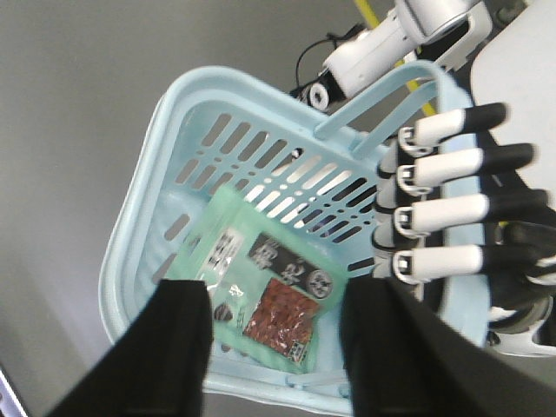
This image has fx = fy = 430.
Input: how much deeper in the frame is the pouch at pixel [261, 278] than the spot at [391, 314]
Round it.
Output: My estimate is 33 cm.
Input: How far from the camera would you say the spot at [273, 108] is? Round it.
Output: Roughly 34 cm from the viewpoint.
Input: Quick one: depth of the handle at pixel [367, 98]? Round it.
Output: About 33 cm.
Input: Tell me the distance from the viewpoint to the spot at [343, 357]. Round it.
Output: Somewhere near 11 cm.
Input: Judge whether the spot at [43, 266] lies more than 50 cm away from the camera. (Y/N)
Output: Y
Input: Is the spot at [184, 271] less than 60 cm away from where the picture was taken? (Y/N)
Output: Y
Input: What's the range from the camera to the spot at [401, 387]? Round it.
Output: Somewhere near 8 cm.
